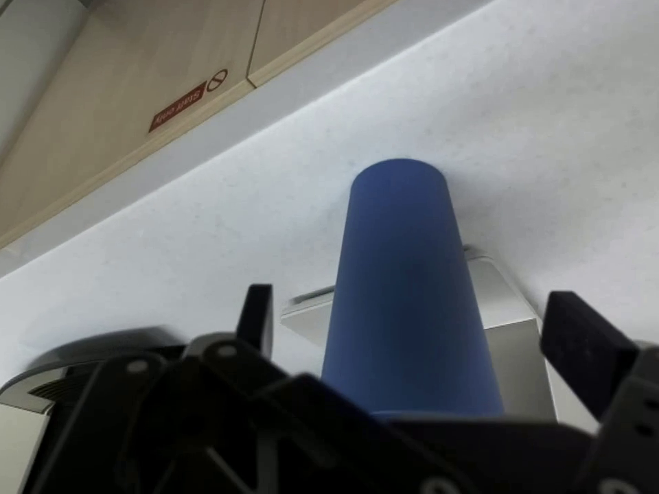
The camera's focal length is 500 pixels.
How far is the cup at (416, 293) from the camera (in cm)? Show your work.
Actual size ≈ 7.1 cm
Edge pixels: (330, 316), (471, 280)
Size in the image = √((471 − 330)² + (316 − 280)²) = 146 px
Distance from the camera = focal length × actual size / size in the image = 500 × 7.1 / 146 = 24.3 cm
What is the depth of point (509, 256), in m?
0.359
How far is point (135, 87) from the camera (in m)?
0.529
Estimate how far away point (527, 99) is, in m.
0.248
